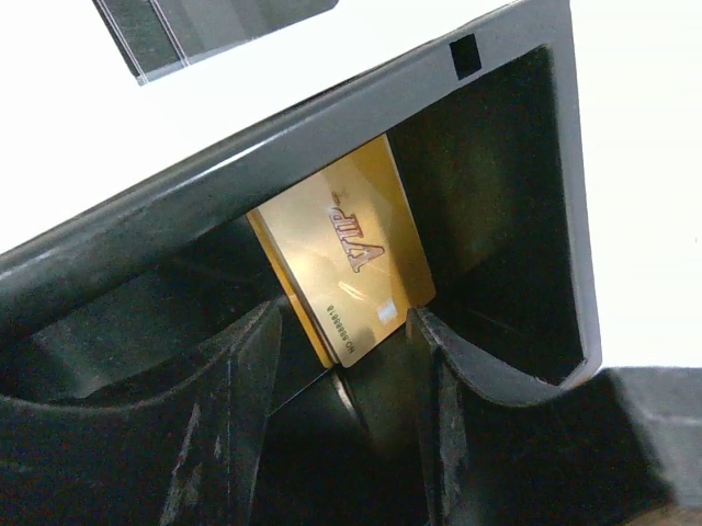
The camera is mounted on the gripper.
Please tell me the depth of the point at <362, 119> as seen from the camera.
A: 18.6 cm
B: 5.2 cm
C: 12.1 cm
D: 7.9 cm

D

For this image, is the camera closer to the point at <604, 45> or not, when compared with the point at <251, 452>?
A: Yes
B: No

B

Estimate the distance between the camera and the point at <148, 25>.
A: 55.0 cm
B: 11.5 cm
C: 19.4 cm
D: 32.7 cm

B

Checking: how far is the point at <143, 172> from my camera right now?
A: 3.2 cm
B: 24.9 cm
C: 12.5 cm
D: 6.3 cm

C

